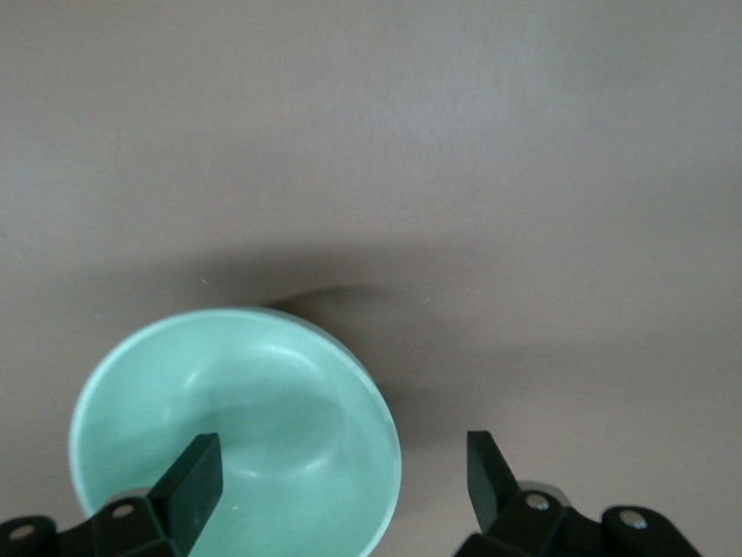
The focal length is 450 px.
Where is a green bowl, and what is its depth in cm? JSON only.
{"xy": [299, 417], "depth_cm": 21.6}
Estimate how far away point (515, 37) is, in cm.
19.1
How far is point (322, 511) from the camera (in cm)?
21.1
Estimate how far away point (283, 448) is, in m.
0.221
